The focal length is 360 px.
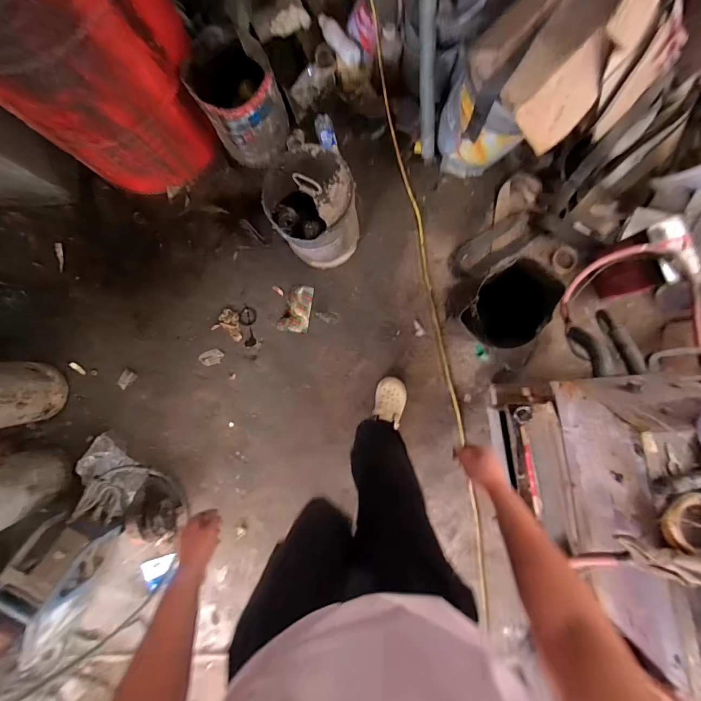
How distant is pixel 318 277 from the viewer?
1329mm

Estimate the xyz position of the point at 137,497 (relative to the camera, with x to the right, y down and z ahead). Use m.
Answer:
(-0.762, 0.526, 1.285)

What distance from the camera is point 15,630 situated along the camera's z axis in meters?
1.040

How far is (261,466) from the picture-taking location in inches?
51.83

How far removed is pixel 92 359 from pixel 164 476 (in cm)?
51.4

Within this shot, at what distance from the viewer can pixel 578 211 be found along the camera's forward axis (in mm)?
1218

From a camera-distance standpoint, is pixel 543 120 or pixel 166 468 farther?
pixel 166 468

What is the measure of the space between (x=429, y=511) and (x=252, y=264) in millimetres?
1114

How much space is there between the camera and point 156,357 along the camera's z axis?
4.374 feet

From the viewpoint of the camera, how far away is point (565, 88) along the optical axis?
866mm

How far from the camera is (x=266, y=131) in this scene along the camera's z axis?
3.724ft

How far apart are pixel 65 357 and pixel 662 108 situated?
6.803 ft

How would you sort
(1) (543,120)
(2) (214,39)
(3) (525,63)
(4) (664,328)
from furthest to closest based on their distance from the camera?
(4) (664,328), (2) (214,39), (1) (543,120), (3) (525,63)

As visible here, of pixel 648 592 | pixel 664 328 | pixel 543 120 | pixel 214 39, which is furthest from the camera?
pixel 664 328

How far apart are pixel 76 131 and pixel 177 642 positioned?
1.205m

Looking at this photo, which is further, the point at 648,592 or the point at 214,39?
the point at 214,39

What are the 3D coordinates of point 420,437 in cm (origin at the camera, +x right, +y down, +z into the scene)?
(25.5, 31.8, 130.7)

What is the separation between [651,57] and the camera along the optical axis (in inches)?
34.64

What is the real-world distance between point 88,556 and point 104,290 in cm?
90.2

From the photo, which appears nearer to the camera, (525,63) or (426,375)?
(525,63)

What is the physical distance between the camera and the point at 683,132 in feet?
3.307

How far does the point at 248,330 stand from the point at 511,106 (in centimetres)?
102.6

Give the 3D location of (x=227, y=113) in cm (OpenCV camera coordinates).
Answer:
(-35.0, -67.2, 102.0)
